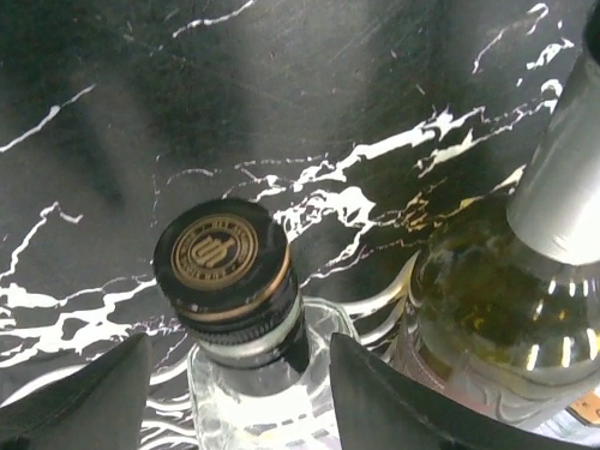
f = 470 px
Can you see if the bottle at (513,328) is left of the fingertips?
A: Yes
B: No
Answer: B
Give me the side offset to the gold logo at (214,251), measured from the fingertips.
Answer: left by 4 millimeters
